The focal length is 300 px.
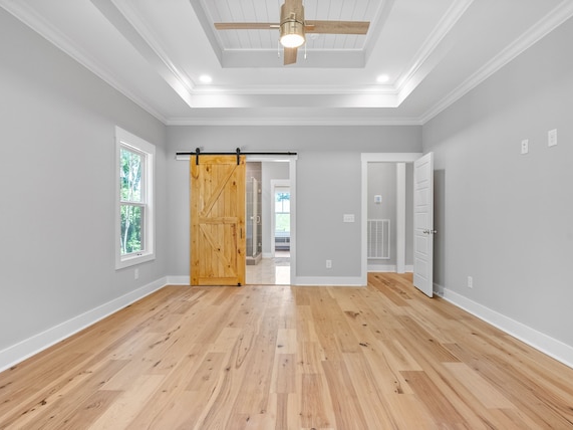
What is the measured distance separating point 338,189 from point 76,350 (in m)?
3.73

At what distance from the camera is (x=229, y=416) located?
5.34 feet

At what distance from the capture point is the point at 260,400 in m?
1.77

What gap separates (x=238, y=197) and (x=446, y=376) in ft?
11.8

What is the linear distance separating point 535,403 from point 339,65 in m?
3.55

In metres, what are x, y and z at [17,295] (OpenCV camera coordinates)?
(-1.98, 0.59, 2.26)

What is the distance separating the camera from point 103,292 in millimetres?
3286

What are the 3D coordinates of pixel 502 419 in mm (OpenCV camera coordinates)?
(1154, 1090, 1569)

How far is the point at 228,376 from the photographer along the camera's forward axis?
204cm

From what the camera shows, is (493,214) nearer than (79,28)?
No

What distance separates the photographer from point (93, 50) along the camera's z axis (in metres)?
2.82

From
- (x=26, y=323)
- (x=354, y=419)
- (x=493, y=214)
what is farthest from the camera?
(x=493, y=214)

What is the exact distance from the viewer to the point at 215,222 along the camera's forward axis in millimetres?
4785

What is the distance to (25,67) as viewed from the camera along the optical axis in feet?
7.62

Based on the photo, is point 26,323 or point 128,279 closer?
point 26,323

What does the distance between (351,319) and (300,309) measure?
2.08ft

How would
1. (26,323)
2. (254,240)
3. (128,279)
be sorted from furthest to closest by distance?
(254,240), (128,279), (26,323)

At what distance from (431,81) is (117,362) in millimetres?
4046

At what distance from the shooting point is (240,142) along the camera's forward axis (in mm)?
4798

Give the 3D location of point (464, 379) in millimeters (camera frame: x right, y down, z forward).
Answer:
(1186, 1093, 1966)

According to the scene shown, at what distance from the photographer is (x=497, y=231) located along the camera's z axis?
294cm

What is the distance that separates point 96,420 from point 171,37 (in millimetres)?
3147

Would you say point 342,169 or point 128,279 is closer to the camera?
point 128,279
